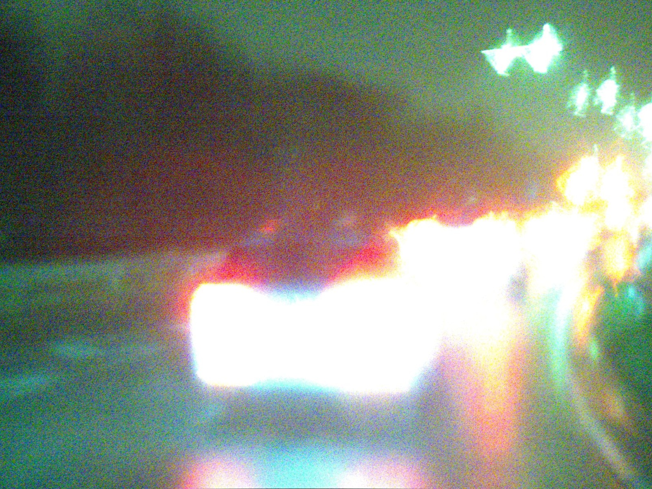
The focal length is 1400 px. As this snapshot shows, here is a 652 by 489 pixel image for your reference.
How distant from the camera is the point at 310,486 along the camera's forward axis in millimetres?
8303

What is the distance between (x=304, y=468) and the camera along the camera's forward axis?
908 cm

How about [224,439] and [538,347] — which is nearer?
[224,439]

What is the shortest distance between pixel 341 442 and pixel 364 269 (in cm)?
121

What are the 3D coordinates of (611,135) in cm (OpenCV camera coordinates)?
(1217, -461, 5975)

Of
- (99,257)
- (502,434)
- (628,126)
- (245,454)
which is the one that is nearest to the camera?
(245,454)

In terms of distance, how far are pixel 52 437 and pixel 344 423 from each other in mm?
2101

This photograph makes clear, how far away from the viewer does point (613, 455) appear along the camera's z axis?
9322 millimetres

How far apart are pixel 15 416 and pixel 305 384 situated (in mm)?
2974

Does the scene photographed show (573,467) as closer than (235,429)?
Yes

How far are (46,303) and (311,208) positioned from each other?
674 inches

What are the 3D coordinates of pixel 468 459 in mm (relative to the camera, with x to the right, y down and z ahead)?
(925, 1391, 9113)

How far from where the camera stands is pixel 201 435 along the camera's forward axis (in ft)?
32.5

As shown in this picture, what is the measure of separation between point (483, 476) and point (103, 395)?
16.1 feet

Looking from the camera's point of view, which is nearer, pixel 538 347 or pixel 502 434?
pixel 502 434

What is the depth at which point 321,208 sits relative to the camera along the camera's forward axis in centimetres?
991

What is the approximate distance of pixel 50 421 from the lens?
10.8m

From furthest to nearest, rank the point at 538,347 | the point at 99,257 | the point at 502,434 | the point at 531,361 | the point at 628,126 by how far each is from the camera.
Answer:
the point at 628,126 > the point at 99,257 > the point at 538,347 > the point at 531,361 > the point at 502,434

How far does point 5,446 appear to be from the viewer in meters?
9.53

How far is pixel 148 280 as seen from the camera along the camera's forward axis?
100 ft

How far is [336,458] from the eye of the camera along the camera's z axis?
9.21 metres

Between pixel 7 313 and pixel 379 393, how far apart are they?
1595 cm

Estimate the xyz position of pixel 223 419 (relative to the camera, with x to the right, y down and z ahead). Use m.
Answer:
(-0.73, 1.24, 9.96)
